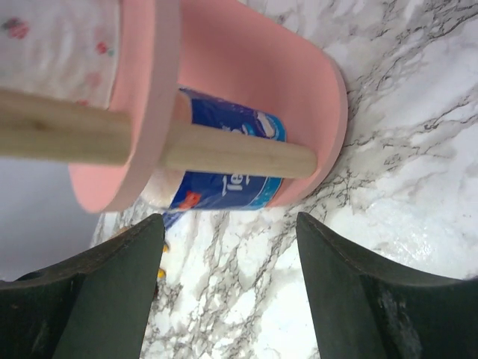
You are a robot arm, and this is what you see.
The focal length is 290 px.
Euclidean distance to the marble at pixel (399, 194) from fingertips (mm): 160
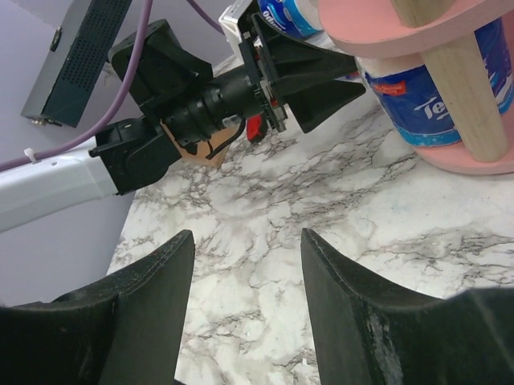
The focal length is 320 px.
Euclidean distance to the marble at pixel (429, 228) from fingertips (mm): 243
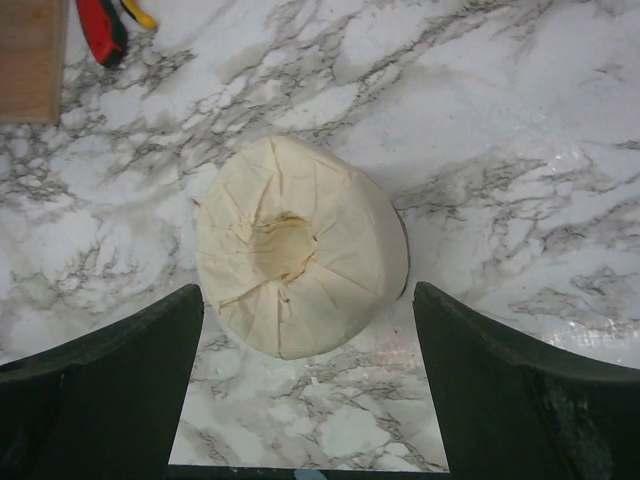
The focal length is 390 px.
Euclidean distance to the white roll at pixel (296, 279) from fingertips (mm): 58
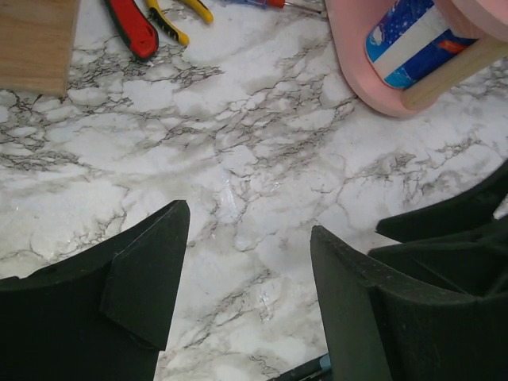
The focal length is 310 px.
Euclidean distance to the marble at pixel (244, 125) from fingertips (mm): 273
